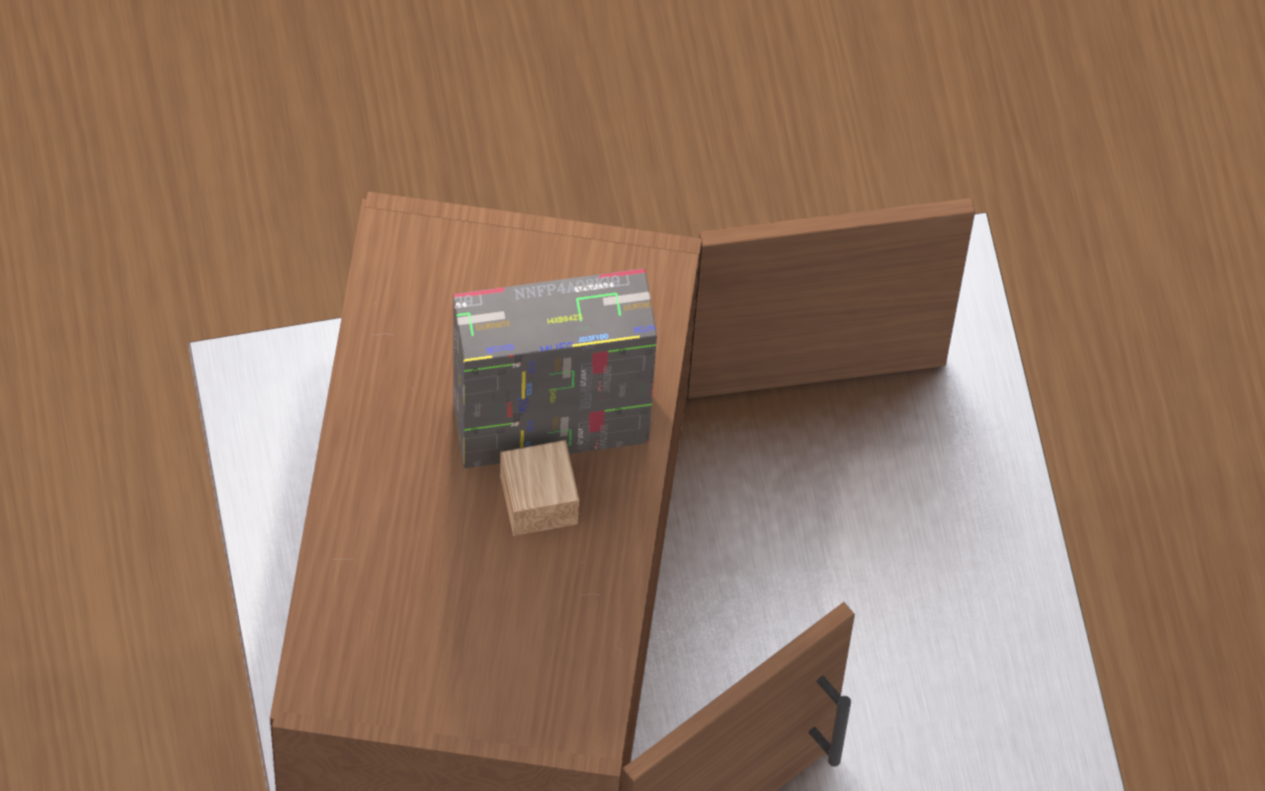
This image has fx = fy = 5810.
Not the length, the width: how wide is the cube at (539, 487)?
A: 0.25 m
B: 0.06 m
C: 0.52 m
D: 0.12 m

B: 0.06 m

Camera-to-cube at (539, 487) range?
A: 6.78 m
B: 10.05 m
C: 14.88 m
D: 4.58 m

D: 4.58 m

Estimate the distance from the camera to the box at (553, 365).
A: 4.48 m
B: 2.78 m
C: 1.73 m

A: 4.48 m

